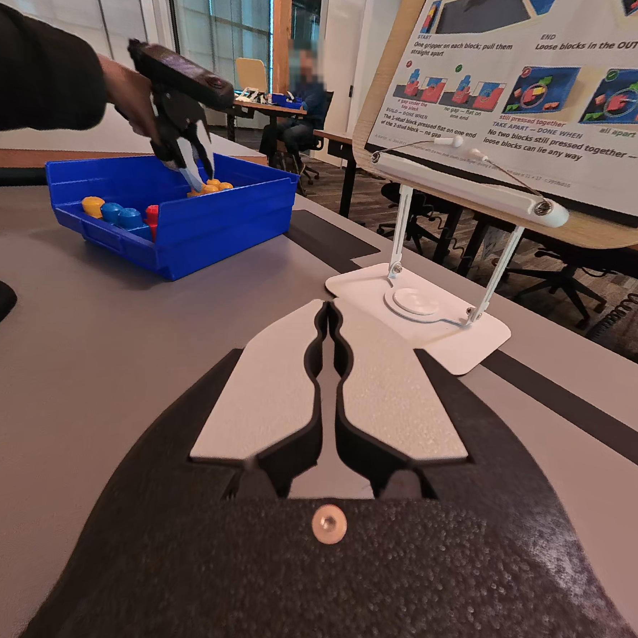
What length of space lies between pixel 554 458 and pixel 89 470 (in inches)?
13.78

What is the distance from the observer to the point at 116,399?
0.778ft

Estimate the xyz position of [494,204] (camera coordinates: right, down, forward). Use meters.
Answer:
(0.158, -0.102, 0.255)

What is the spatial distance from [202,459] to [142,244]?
354mm

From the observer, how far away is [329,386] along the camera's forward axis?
27.2 centimetres

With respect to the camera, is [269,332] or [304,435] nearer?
[304,435]

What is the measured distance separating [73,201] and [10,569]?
1.444 feet

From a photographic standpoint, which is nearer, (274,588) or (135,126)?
(274,588)

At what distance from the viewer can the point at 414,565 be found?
0.144 feet

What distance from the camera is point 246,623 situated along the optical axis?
3.9cm

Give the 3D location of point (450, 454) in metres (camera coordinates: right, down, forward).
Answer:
(0.030, 0.031, 0.063)

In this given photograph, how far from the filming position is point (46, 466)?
0.632ft

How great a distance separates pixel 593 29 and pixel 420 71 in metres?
0.150

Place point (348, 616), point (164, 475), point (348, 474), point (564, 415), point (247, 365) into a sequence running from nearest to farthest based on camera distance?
point (348, 616), point (164, 475), point (247, 365), point (348, 474), point (564, 415)

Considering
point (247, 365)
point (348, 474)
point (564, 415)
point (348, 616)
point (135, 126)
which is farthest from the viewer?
point (135, 126)

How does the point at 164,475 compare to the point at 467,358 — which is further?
the point at 467,358

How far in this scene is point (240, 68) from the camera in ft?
9.390

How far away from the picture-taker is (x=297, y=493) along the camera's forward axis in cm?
19.4

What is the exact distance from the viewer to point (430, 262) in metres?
0.537

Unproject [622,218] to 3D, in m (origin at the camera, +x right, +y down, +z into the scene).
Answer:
(0.221, -0.072, 0.203)

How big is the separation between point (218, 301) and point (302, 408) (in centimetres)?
31.3

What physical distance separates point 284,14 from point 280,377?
201.78 inches

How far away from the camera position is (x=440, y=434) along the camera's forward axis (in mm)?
67
